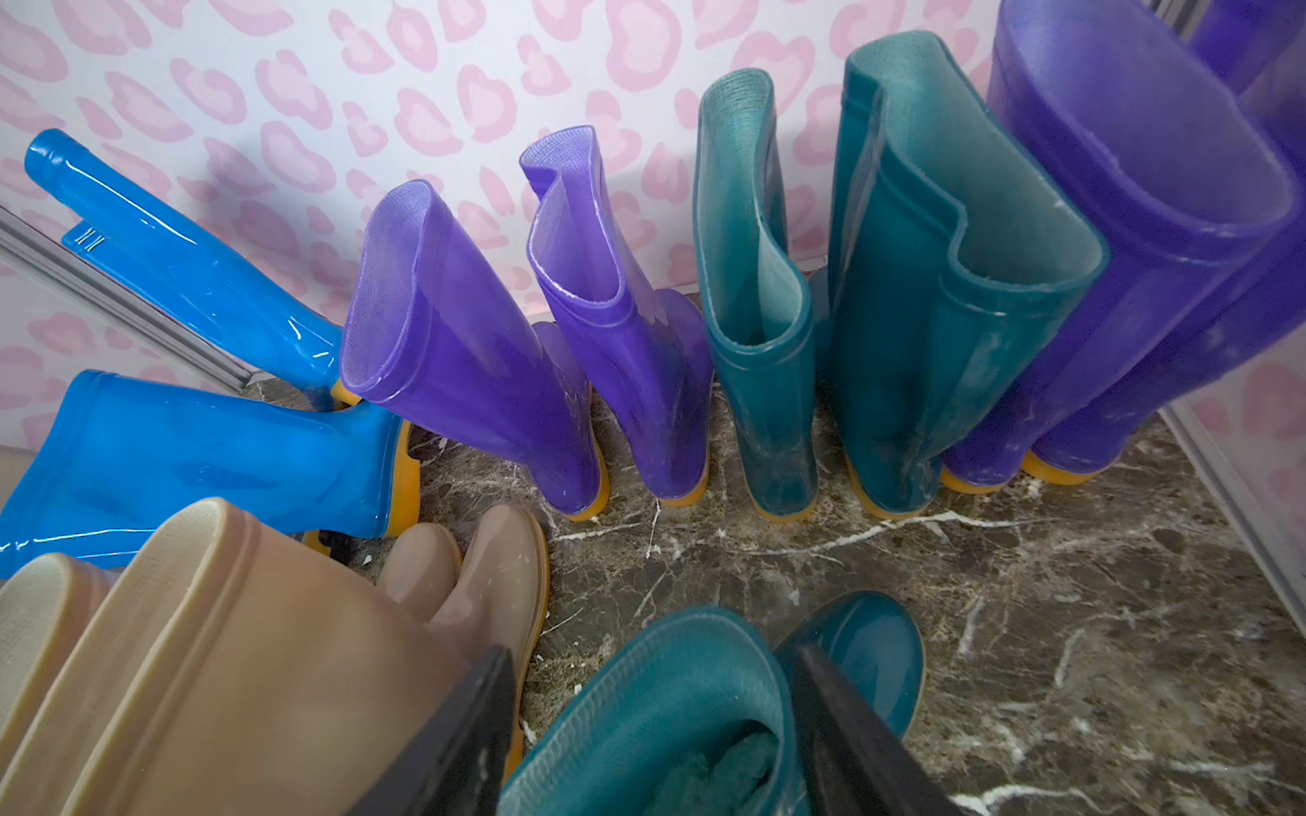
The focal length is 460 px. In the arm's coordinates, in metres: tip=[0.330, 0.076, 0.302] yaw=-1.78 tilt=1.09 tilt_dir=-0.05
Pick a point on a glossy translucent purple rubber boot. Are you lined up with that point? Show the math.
Glossy translucent purple rubber boot: pixel (1126, 117)
Spot straight below the gripper: (768, 728)
Error right in the image ≈ 0.173 m
Error up in the image ≈ 0.167 m
Image right, in the arm's axes = (cos(yaw), sin(yaw)) = (cos(-1.78), sin(-1.78)) = (-0.208, -0.978)
Image up, in the arm's axes = (-sin(yaw), cos(yaw)) = (0.978, -0.208)
Move = error right × image right + error up × image up = 0.173 × (-0.208, -0.978) + 0.167 × (0.978, -0.208) = (0.127, -0.204) m
New position = tip + move = (0.330, 0.076) + (0.127, -0.204) = (0.457, -0.128) m
Distance to move = √(0.127² + (-0.204)²) = 0.240 m
Lined up (within 0.02 m)? 0.240 ≥ 0.02, so no
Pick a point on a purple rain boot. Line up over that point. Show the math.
Purple rain boot: pixel (632, 330)
Spot straight below the gripper: (768, 728)
Error right in the image ≈ -0.023 m
Error up in the image ≈ 0.137 m
Image right, in the arm's axes = (cos(yaw), sin(yaw)) = (cos(-1.78), sin(-1.78)) = (-0.208, -0.978)
Image up, in the arm's axes = (-sin(yaw), cos(yaw)) = (0.978, -0.208)
Move = error right × image right + error up × image up = -0.023 × (-0.208, -0.978) + 0.137 × (0.978, -0.208) = (0.139, -0.006) m
New position = tip + move = (0.330, 0.076) + (0.139, -0.006) = (0.469, 0.070) m
Distance to move = √(0.139² + (-0.006)²) = 0.139 m
Already lined up (within 0.02 m)? 0.139 ≥ 0.02, so no
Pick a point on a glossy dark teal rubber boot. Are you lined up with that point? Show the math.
Glossy dark teal rubber boot: pixel (773, 383)
Spot straight below the gripper: (768, 728)
Error right in the image ≈ 0.035 m
Error up in the image ≈ 0.100 m
Image right, in the arm's axes = (cos(yaw), sin(yaw)) = (cos(-1.78), sin(-1.78)) = (-0.208, -0.978)
Image up, in the arm's axes = (-sin(yaw), cos(yaw)) = (0.978, -0.208)
Move = error right × image right + error up × image up = 0.035 × (-0.208, -0.978) + 0.100 × (0.978, -0.208) = (0.091, -0.055) m
New position = tip + move = (0.330, 0.076) + (0.091, -0.055) = (0.421, 0.021) m
Distance to move = √(0.091² + (-0.055)²) = 0.106 m
Lined up (within 0.02 m)? 0.106 ≥ 0.02, so no
